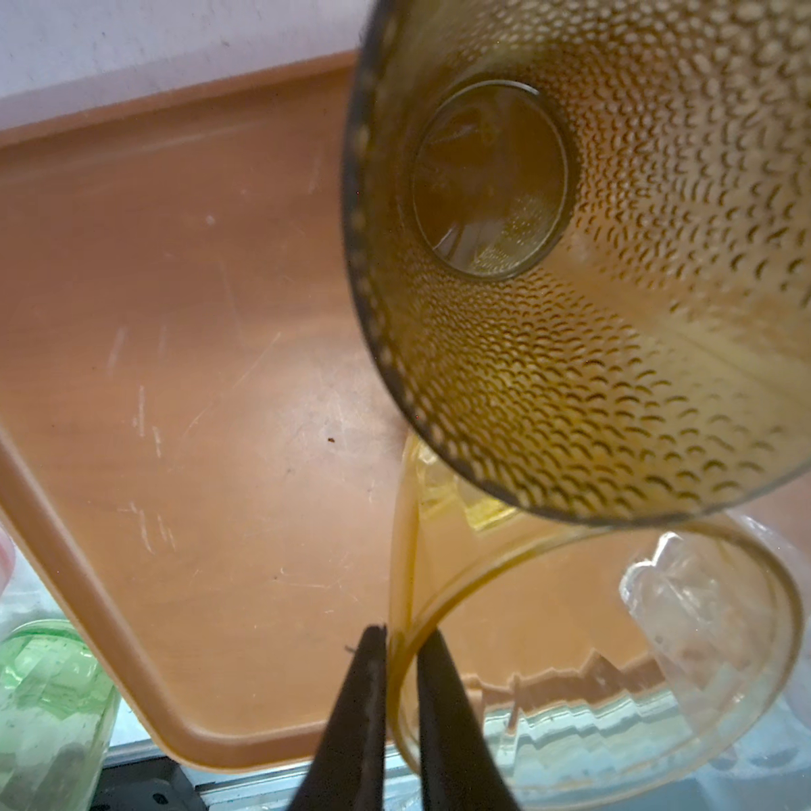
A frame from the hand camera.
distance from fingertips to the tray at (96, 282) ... 132 mm.
